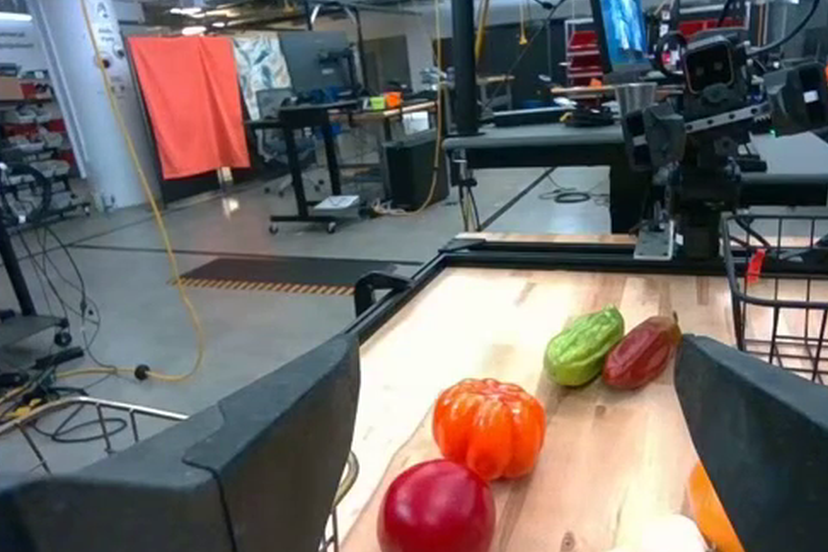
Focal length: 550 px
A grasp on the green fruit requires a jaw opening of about 0.045 m.
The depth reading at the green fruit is 0.487 m.
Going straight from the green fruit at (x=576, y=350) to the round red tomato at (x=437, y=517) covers 0.226 m.
